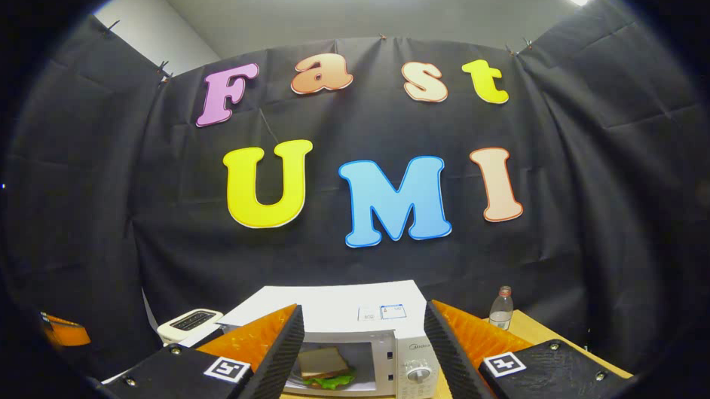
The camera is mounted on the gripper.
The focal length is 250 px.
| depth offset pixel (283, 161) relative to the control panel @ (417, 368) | 18.6 in |
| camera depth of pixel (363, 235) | 30.2 in |
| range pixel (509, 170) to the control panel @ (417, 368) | 32.6 in |
